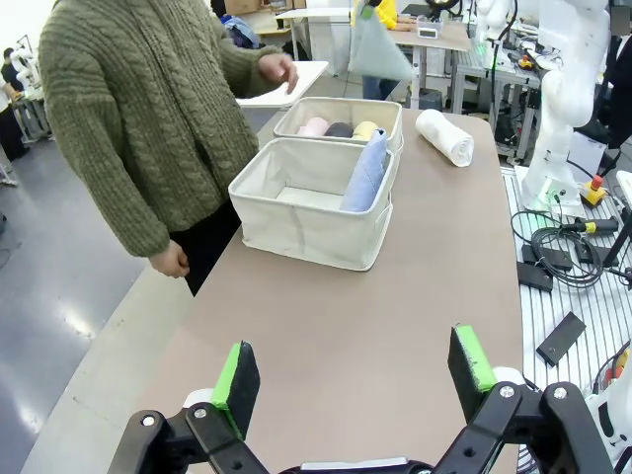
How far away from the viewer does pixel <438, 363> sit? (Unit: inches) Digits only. 20.5
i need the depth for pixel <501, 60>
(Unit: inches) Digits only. 87.3
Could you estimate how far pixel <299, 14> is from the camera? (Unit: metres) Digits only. 3.250
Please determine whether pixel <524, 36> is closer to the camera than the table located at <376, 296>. No.
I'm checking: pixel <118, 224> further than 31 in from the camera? No.
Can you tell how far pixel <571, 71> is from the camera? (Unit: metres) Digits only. 0.680
